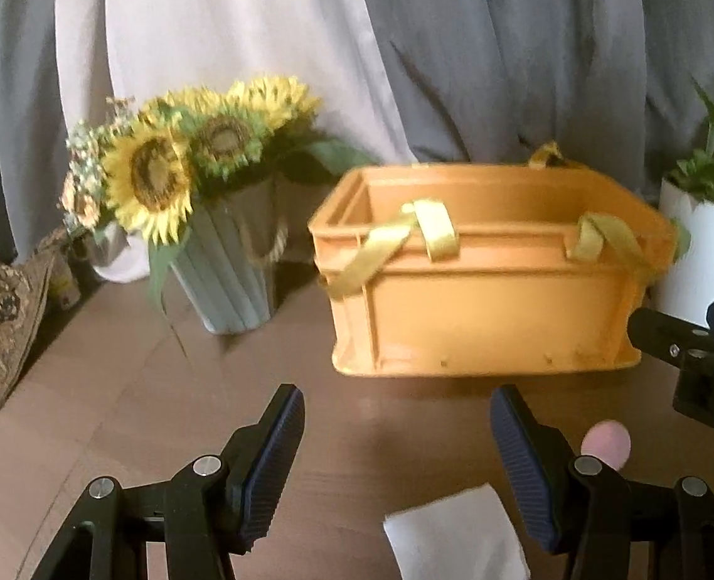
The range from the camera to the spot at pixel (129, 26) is 35.8 centimetres.
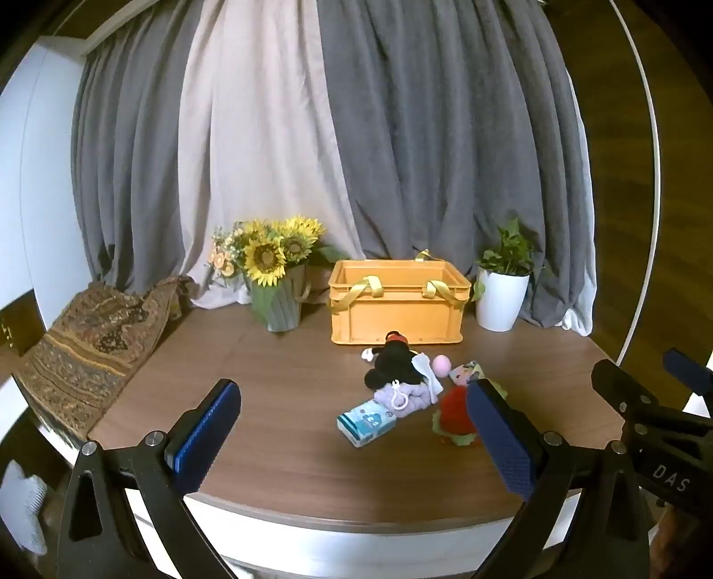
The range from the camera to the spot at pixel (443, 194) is 65.6 centimetres.
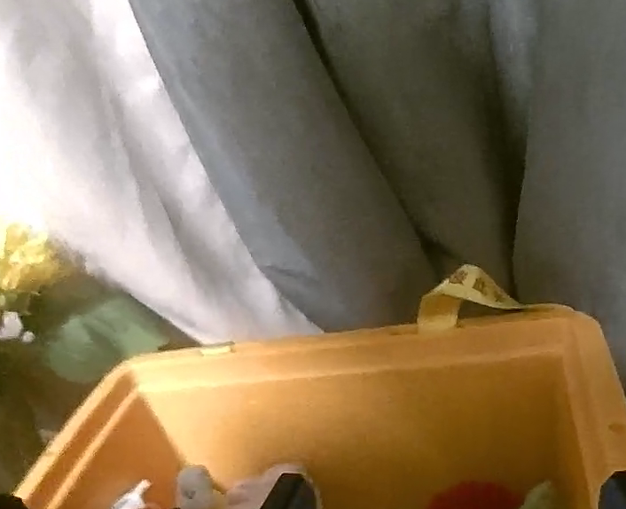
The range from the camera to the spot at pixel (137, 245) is 36.3 centimetres.
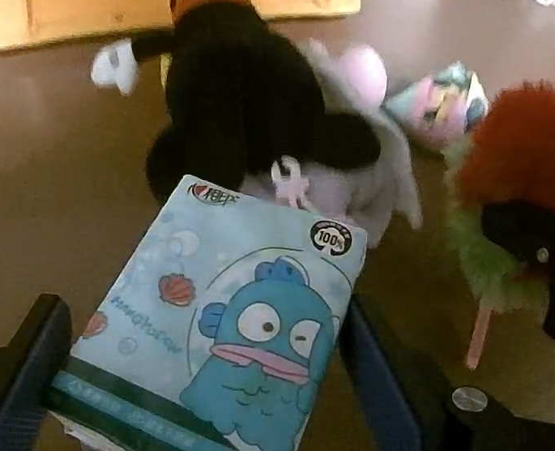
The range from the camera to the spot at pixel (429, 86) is 26.9 centimetres.
